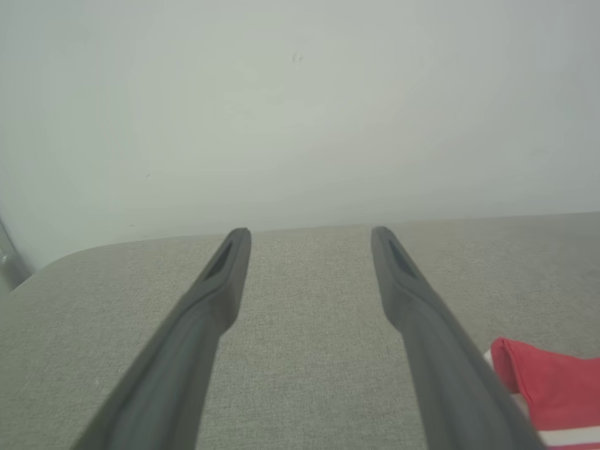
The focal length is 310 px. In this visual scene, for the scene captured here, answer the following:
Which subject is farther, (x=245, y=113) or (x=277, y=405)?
(x=245, y=113)

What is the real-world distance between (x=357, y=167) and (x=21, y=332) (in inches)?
22.30

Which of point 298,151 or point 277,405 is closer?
point 277,405

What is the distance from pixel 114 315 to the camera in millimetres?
331

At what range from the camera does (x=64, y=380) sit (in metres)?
0.265

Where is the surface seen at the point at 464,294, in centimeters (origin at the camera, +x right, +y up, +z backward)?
(17.5, -7.4, -31.6)

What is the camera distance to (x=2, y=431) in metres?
0.229

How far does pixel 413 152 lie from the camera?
629 mm

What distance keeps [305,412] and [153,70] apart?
1.928 feet

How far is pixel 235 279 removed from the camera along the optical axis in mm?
86

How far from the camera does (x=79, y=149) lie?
615 mm

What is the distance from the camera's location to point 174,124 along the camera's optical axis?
23.39 inches

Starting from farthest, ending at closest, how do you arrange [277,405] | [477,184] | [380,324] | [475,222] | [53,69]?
[477,184] → [53,69] → [475,222] → [380,324] → [277,405]

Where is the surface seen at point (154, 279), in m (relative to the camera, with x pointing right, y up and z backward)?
(-0.177, -0.065, -0.388)

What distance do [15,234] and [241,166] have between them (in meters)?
0.552

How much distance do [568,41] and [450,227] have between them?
48.5cm

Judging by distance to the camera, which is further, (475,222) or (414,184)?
(414,184)

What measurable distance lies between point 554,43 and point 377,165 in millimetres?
422

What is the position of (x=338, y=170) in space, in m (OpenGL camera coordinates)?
(0.082, 0.118, -0.641)

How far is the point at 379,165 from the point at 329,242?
28.4 centimetres

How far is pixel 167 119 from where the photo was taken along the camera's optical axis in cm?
58.9

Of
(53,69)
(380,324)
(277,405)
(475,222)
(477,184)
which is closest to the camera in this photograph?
(277,405)

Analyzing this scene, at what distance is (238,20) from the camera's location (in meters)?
0.514
